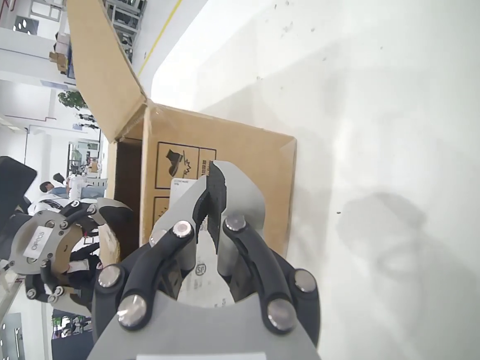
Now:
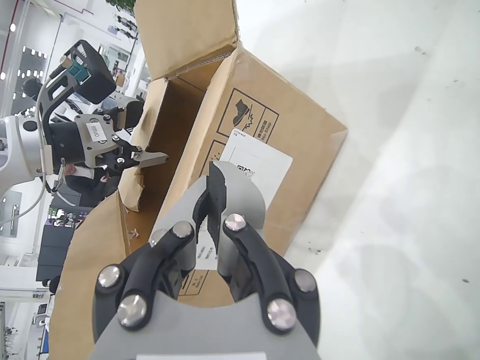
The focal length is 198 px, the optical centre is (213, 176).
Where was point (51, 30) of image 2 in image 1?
[19, 144]
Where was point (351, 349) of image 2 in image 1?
hidden
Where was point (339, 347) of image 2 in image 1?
hidden
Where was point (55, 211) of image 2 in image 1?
[59, 321]
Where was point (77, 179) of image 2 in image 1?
[73, 275]
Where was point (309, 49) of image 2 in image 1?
[208, 99]
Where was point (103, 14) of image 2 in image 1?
[65, 116]
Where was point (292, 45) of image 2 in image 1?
[198, 100]
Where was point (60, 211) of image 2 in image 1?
[65, 319]
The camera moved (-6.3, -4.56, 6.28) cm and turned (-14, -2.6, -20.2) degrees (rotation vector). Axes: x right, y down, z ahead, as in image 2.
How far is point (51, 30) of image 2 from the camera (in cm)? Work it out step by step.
Same point in image 1: (19, 144)
Lens distortion: too large to triangulate
Depth ≈ 510.3 cm
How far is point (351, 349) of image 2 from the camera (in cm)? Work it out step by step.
Same point in image 1: hidden, so can't triangulate
Depth ≈ 14.9 cm
